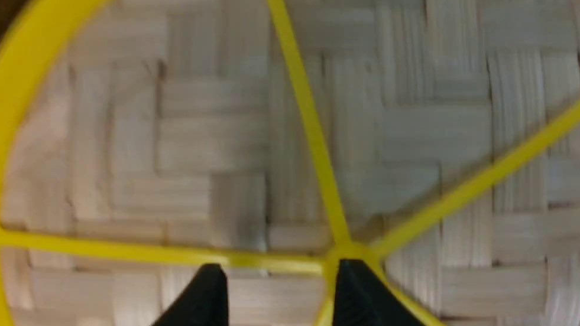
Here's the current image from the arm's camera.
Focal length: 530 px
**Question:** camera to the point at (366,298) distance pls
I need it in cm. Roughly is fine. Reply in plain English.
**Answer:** 10 cm from the camera.

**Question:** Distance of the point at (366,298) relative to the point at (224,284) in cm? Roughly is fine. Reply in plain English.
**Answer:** 3 cm

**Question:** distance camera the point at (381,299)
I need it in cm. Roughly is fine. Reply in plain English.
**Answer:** 10 cm, roughly.

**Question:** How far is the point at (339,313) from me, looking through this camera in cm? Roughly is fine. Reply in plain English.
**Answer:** About 11 cm from the camera.

